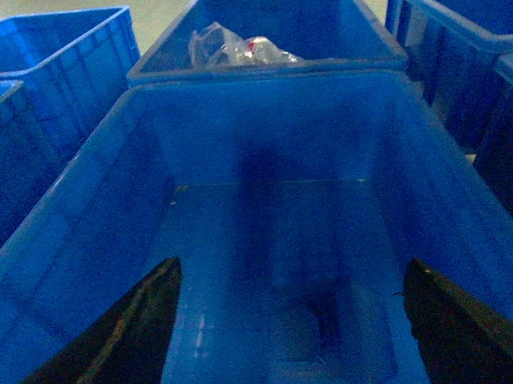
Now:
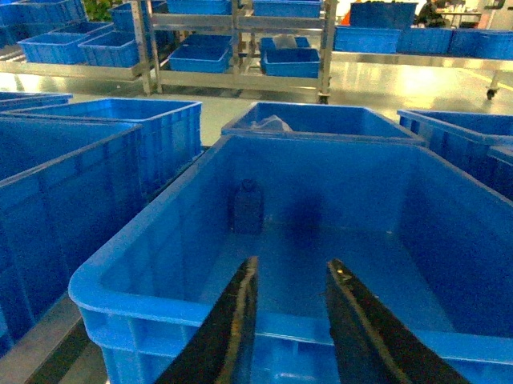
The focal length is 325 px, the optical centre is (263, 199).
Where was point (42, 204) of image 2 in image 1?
out of view
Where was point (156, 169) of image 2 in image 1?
[77, 125]
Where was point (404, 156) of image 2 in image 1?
[376, 89]
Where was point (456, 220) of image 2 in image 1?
[433, 209]
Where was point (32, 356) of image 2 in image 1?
out of view
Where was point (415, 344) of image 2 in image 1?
on the gripper
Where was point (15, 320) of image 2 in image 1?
out of view
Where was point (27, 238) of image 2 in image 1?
out of view
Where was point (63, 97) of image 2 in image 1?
out of view
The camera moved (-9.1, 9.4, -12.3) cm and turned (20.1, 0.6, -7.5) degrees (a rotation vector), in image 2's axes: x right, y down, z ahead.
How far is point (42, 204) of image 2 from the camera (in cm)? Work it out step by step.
In image 1: out of view, so can't triangulate
Depth ≈ 34.7 cm
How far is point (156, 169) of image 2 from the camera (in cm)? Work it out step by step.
In image 1: (77, 125)
Lens distortion: small
Without the rotation = (77, 125) rotated by (-20.1, -0.6, 7.5) degrees = (82, 217)
Disparity in x = 82 − 156 = -74 px
Pixels from centre = 82 − 263 = -181 px
Depth = (focal length × move right − pixels from centre × move ahead) / disparity = (325 × (-9.1) − (-181) × (-12.3)) / (-74) = (-2957.5 − 2226.3) / (-74) = -5183.8 / (-74) = 70.1 cm
